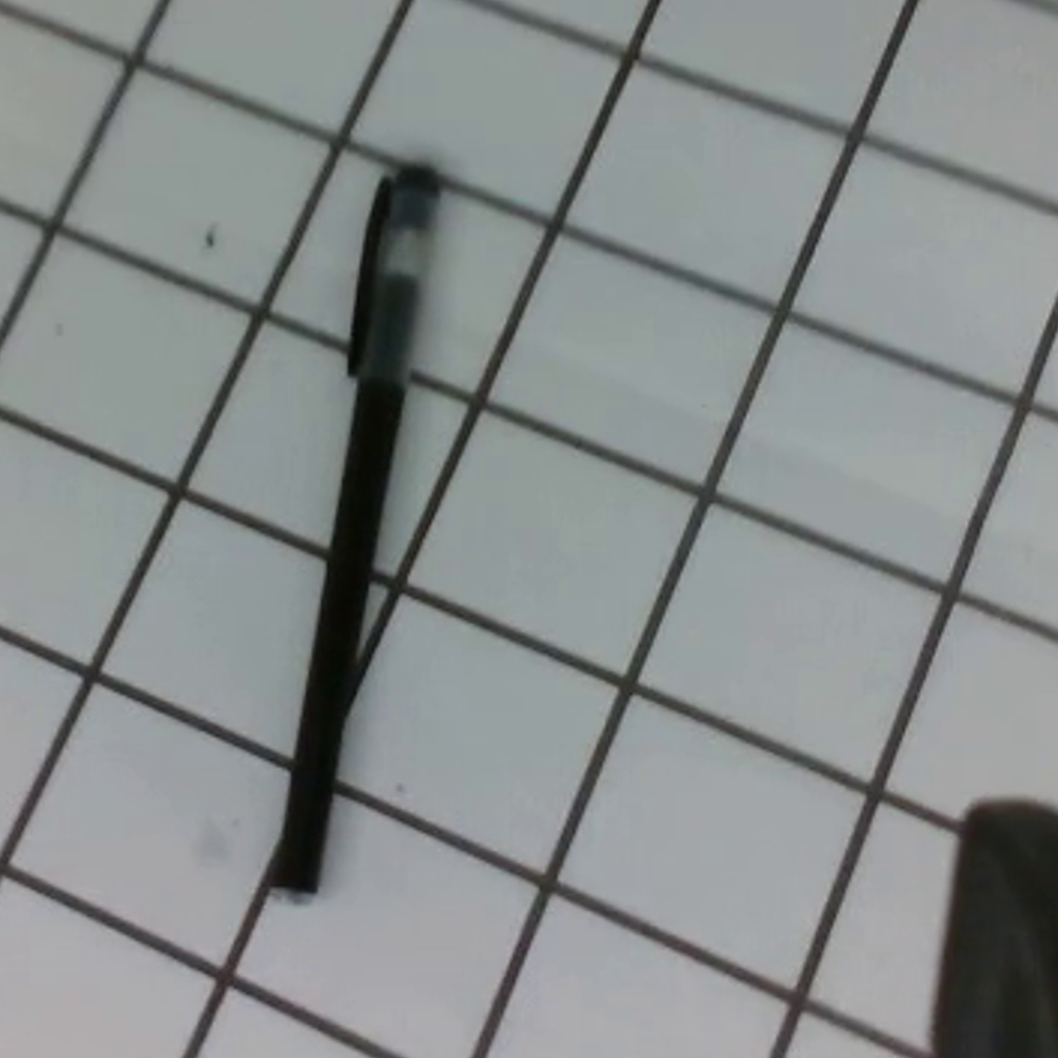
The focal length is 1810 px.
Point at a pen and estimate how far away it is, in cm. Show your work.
Location: (346, 591)
Edges: (297, 893), (411, 161)
Apparent size = sqrt((411 - 297)^2 + (893 - 161)^2) = 741 px
Real size: about 16.0 cm
Distance from the camera = focal length * real size / apparent size = 1810 * 16.0 / 741 = 39.1 cm
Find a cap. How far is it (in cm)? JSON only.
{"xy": [397, 277], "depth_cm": 39.8}
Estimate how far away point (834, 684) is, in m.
0.37
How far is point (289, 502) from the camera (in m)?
0.39
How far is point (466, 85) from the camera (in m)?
0.41
